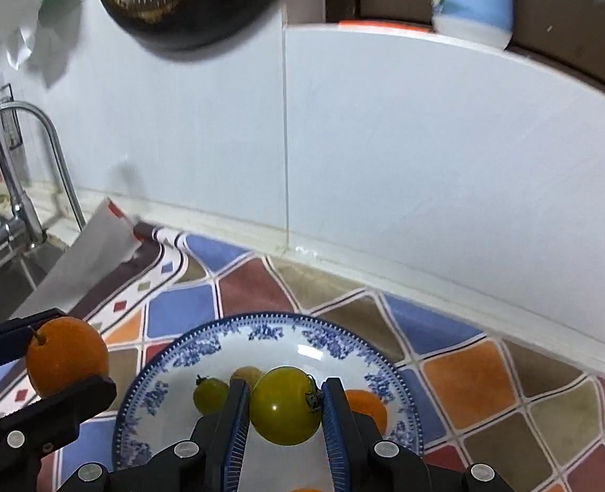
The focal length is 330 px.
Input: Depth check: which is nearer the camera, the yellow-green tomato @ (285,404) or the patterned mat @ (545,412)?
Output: That would be the yellow-green tomato.
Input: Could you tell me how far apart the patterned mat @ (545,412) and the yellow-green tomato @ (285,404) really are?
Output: I'd say 24.8 cm.
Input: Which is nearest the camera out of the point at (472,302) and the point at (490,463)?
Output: Looks like the point at (490,463).
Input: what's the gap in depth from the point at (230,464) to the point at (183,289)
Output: By about 26.1 cm.
